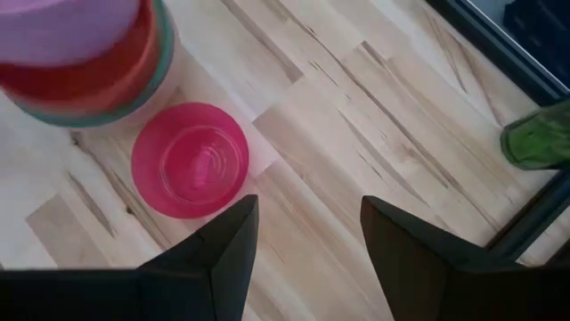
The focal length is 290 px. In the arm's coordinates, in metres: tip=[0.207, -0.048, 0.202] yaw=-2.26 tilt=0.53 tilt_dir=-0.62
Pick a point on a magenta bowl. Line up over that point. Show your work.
Magenta bowl: at (189, 159)
Spot straight below the gripper: (301, 210)
Offset right in the image ≈ -0.127 m
Offset up in the image ≈ 0.057 m
Image right, in the arm's axes = (cos(yaw), sin(yaw)) = (cos(-2.26), sin(-2.26)) = (-0.636, -0.772)
Image up, in the arm's axes = (-sin(yaw), cos(yaw)) = (0.772, -0.636)
Move = offset right · image right + offset up · image up = -0.127 · (-0.636, -0.772) + 0.057 · (0.772, -0.636) = (0.125, 0.062) m
Target = tip + move = (0.207, -0.048) + (0.125, 0.062) = (0.332, 0.014) m
Length of the move = √(0.125² + 0.062²) = 0.140 m
Lined up to begin with (within 0.02 m)? 0.140 ≥ 0.02, so no
